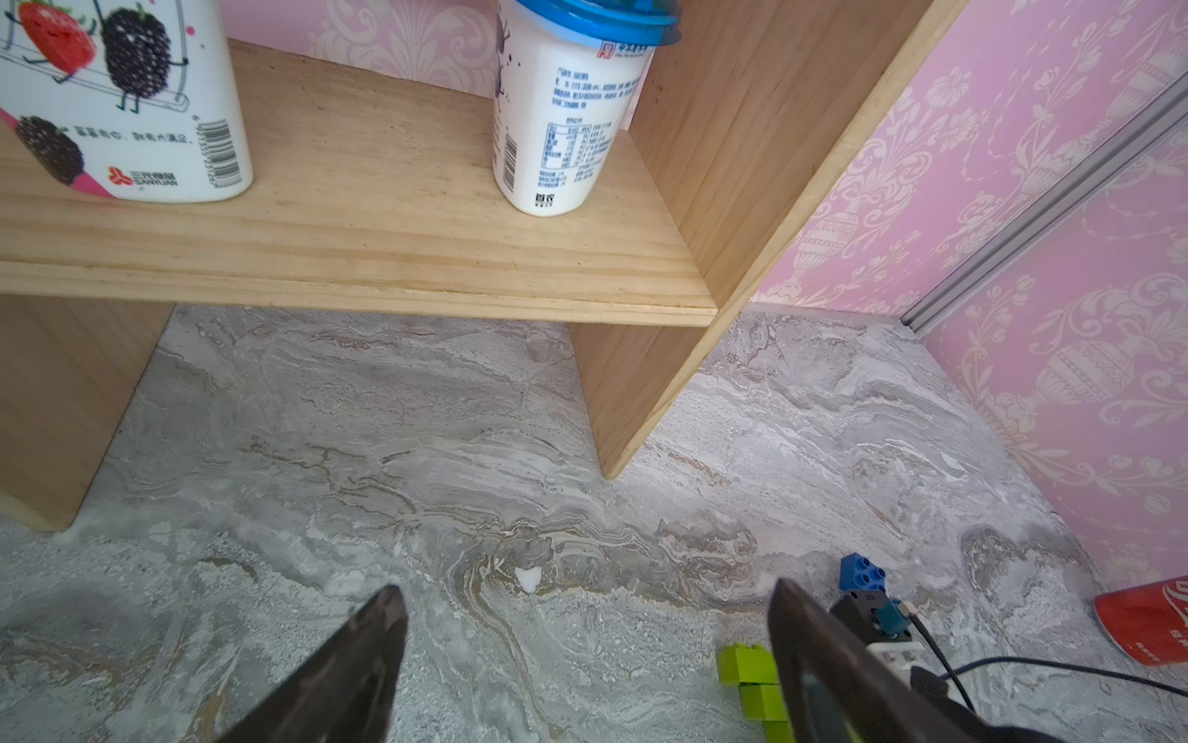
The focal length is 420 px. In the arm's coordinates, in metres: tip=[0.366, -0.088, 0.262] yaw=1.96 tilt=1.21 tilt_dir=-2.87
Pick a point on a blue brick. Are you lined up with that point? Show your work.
Blue brick: at (864, 576)
Going straight down, the gripper lands at: (475, 703)
Gap right in the picture ≈ 0.343 m
Gap up in the picture ≈ 0.096 m
Picture right, in the arm's axes = (cos(yaw), sin(yaw)) = (cos(1.96), sin(1.96)) = (-0.379, 0.925)
Picture up, in the arm's axes = (-sin(yaw), cos(yaw)) = (-0.925, -0.379)
Move = gap right · picture right + gap up · picture up = 0.343 · (-0.379, 0.925) + 0.096 · (-0.925, -0.379) = (-0.219, 0.281) m
Target = tip + move = (0.366, -0.088) + (-0.219, 0.281) = (0.147, 0.193) m
Distance to move = √((-0.219)² + 0.281²) = 0.356 m
Lined up (within 0.02 m)? 0.356 ≥ 0.02, so no
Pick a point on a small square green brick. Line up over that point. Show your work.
Small square green brick: at (761, 698)
Going straight down, the gripper lands at: (475, 703)
Gap right in the picture ≈ 0.200 m
Gap up in the picture ≈ 0.006 m
Picture right, in the arm's axes = (cos(yaw), sin(yaw)) = (cos(1.96), sin(1.96)) = (-0.379, 0.925)
Picture up, in the arm's axes = (-sin(yaw), cos(yaw)) = (-0.925, -0.379)
Move = gap right · picture right + gap up · picture up = 0.200 · (-0.379, 0.925) + 0.006 · (-0.925, -0.379) = (-0.081, 0.183) m
Target = tip + move = (0.366, -0.088) + (-0.081, 0.183) = (0.285, 0.095) m
Distance to move = √((-0.081)² + 0.183²) = 0.200 m
Lined up already (within 0.02 m)? 0.200 ≥ 0.02, so no
